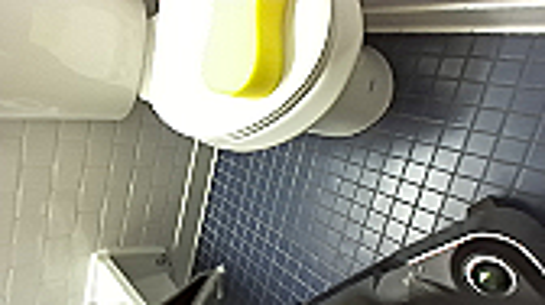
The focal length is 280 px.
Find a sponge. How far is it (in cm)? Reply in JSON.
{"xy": [244, 43], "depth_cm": 39.5}
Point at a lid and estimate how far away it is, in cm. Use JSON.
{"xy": [186, 50], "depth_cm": 59.2}
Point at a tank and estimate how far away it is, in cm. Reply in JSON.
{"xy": [66, 56], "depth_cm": 62.6}
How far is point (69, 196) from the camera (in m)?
0.880
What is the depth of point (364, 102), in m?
0.672
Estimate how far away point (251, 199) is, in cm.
105.9
